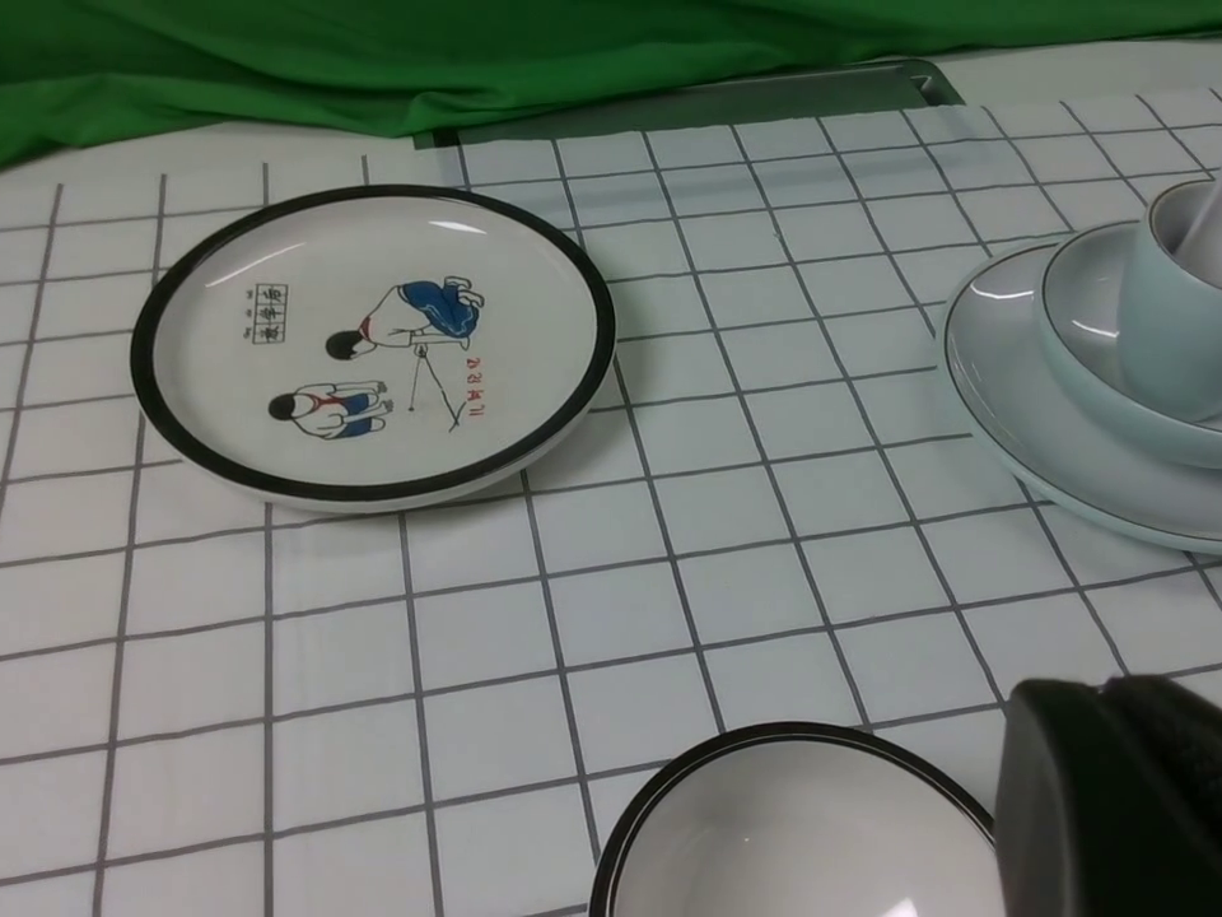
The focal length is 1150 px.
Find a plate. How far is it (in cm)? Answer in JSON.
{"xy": [376, 335], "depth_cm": 48.2}
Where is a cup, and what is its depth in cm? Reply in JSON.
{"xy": [1207, 335], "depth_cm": 41.1}
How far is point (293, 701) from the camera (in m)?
0.374
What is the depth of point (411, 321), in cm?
48.8
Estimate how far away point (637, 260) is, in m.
0.532
